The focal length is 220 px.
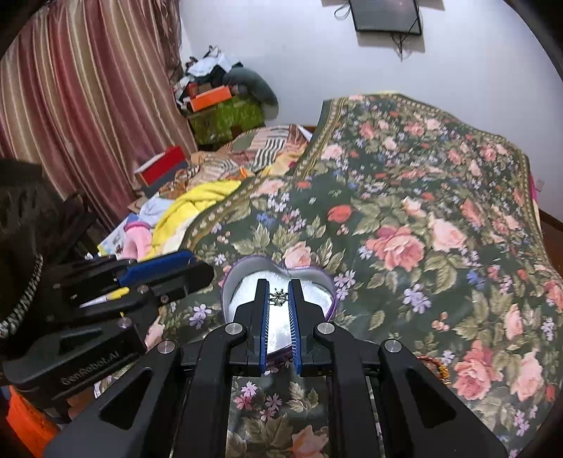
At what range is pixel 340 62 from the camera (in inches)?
39.70

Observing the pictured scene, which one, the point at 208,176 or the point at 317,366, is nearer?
the point at 317,366

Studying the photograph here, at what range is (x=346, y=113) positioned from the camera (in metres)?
0.520

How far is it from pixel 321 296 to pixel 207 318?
0.370ft

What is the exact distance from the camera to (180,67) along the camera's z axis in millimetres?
1416

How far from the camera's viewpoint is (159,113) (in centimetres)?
134.0

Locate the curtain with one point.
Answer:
(88,105)

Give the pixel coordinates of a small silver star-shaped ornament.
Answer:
(278, 297)

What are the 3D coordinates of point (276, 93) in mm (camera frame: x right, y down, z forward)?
(15, -1056, 1413)

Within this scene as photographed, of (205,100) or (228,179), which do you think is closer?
(228,179)

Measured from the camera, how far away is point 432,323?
0.458ft

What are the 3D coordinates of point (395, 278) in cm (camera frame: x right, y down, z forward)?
(10.8, 4.0, 17.0)

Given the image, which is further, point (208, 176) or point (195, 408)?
point (208, 176)

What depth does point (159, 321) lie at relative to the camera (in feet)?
0.755

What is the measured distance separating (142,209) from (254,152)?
21.16 inches

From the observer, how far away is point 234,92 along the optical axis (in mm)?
1258

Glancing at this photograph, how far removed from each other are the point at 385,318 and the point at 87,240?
69.98 inches

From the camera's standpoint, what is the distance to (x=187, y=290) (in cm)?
11.4

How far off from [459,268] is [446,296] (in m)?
0.035
